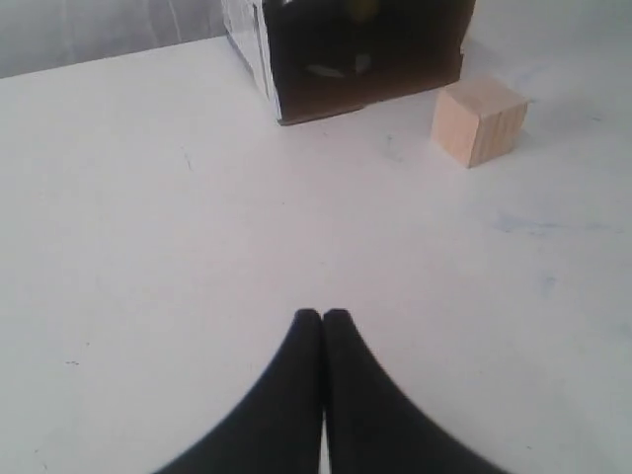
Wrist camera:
How far does the camera sit from the point at <288, 53> (centimeters)? Answer in JSON.

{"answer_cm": 50.5}

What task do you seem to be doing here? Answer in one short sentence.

I seem to be approaching a small block near an open box, perhaps to pick it up, though the photo alone doesn't make the goal certain.

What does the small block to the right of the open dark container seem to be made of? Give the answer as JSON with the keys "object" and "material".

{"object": "small block", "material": "wood, judging by its plain light tan look"}

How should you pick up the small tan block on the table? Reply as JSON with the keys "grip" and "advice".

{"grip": "two opposite side faces", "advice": "Line your jaws up with two parallel sides, close them gently until the block is held firmly, then lift straight up."}

does the camera sit more than 37 cm from the point at <17, 51>
Answer in JSON.

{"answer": true}

Which has the lower depth value, the point at <520, 424> or the point at <269, 157>? Answer in JSON.

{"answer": "point at <520, 424>"}

Please identify which of the box located at <296, 68> and the cube located at <478, 121> is nearest the camera. Answer in JSON.

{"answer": "cube"}

